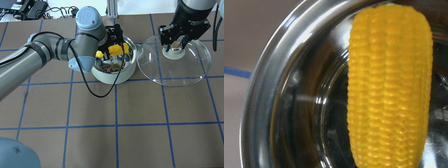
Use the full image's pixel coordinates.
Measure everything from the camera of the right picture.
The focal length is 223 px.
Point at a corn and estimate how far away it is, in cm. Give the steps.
Position in the image: (390, 99)
Edge pixels: (346, 106), (429, 107)
Apparent size = sqrt((429 - 346)^2 + (107 - 106)^2) = 83 px
True size: about 5.1 cm
Depth = focal length * true size / apparent size = 223 * 5.1 / 83 = 13.7 cm
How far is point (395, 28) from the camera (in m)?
0.12
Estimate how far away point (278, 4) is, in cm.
31.5
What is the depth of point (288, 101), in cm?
19.2
